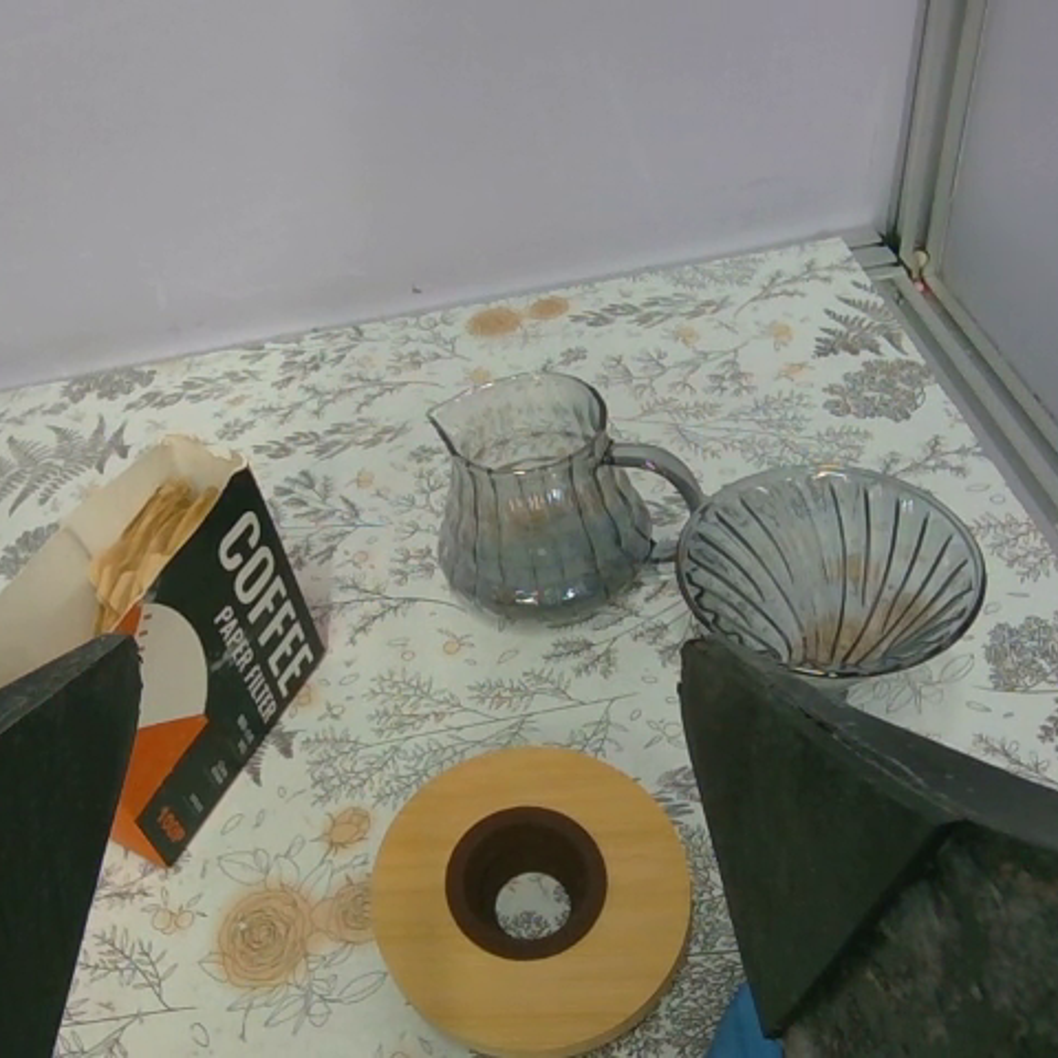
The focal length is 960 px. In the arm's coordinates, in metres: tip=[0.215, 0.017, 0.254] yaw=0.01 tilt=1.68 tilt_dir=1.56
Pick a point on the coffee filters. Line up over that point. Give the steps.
Coffee filters: pixel (131, 541)
Where the gripper would land: below the image
Error right in the image ~ -0.156 m
Error up in the image ~ 0.203 m
Image right, in the arm's axes = (cos(yaw), sin(yaw)) = (cos(0.01), sin(0.01)) = (1.000, 0.010)
Image up, in the arm's axes = (-sin(yaw), cos(yaw)) = (-0.010, 1.000)
Move = error right * image right + error up * image up = -0.156 * (1.000, 0.010) + 0.203 * (-0.010, 1.000) = (-0.158, 0.201) m
Goal = tip + move = (0.215, 0.017) + (-0.158, 0.201) = (0.057, 0.218) m
Distance to move = sqrt((-0.158)**2 + 0.201**2) = 0.256 m
Lined up before moving (within 0.02 m)? 0.256 >= 0.02, so no
